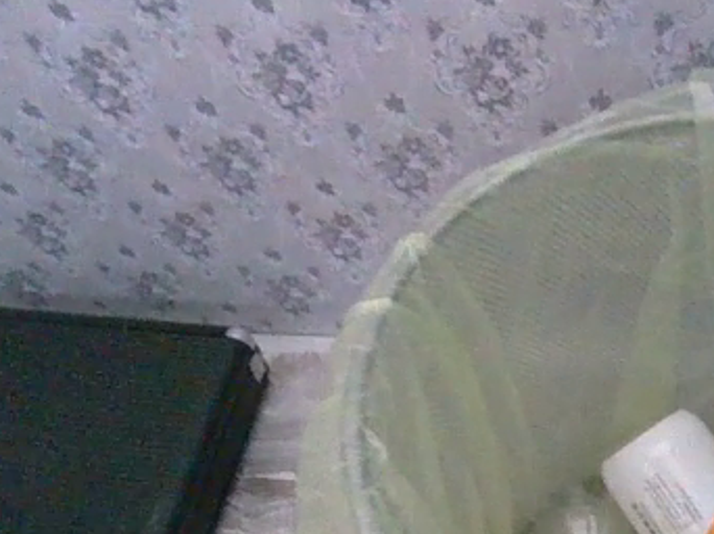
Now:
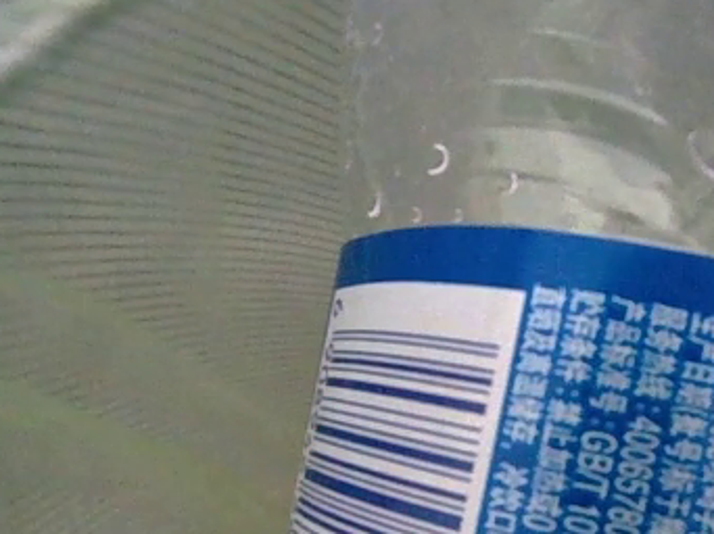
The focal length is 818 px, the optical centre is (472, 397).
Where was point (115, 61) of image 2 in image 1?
[521, 194]
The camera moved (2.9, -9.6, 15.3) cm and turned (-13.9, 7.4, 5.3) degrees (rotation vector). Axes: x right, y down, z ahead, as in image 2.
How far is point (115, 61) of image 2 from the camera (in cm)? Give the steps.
In image 1: (521, 194)
Lens distortion: small
Without the rotation = (521, 194) rotated by (13.9, -7.4, -5.3) degrees = (384, -35)
Shift in x = 384 - 115 = 269 px
Pixels from centre = 384 - 472 = -88 px
Depth = (focal length * move right - pixels from centre * move ahead) / shift = (818 * 2.9 - (-88) * 15.3) / 269 = (2372.2 - (-1346.4)) / 269 = 3718.6 / 269 = 13.8 cm
